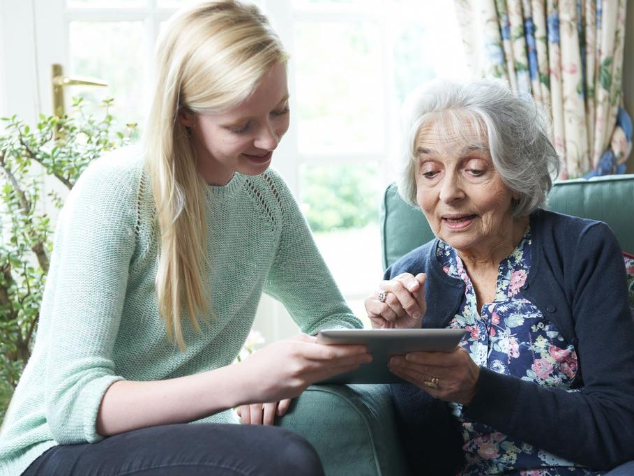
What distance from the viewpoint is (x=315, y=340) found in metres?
1.26

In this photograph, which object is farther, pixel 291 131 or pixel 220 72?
pixel 291 131

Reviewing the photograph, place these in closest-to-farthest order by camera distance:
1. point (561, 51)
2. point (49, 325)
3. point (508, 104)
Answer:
point (49, 325), point (508, 104), point (561, 51)

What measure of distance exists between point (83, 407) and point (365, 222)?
254 cm

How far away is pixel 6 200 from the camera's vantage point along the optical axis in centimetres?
213

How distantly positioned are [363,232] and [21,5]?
169 cm

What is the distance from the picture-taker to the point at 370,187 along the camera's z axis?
10.8 ft

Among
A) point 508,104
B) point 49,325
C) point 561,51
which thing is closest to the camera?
point 49,325

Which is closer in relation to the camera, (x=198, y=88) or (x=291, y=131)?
(x=198, y=88)

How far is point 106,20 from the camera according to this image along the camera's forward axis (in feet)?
9.39

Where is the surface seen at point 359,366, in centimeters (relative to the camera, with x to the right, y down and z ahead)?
(7, 22, 137)

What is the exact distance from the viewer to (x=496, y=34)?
274cm

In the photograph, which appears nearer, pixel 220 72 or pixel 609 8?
pixel 220 72

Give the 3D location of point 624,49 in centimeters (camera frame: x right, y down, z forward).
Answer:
(114, -70, 297)

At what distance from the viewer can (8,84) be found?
2780mm

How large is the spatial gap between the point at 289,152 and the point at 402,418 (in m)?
1.55

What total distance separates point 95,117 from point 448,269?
1638 mm

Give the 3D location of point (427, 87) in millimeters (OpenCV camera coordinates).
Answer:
(226, -306, 1645)

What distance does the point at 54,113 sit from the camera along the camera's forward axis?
9.09 feet

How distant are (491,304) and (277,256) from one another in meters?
0.44

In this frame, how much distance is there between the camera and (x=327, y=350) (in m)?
1.21

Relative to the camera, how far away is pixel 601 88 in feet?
9.20

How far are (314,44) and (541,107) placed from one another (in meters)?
1.55
